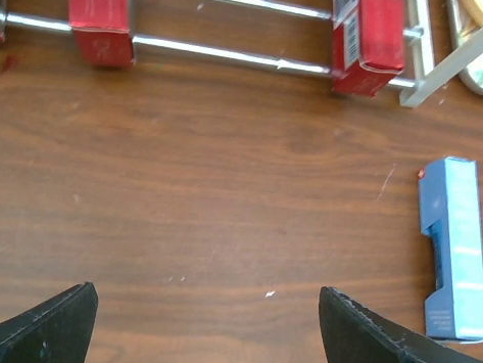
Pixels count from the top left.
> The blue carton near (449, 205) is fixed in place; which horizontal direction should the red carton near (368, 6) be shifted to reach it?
right
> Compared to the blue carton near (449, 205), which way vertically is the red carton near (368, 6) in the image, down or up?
up
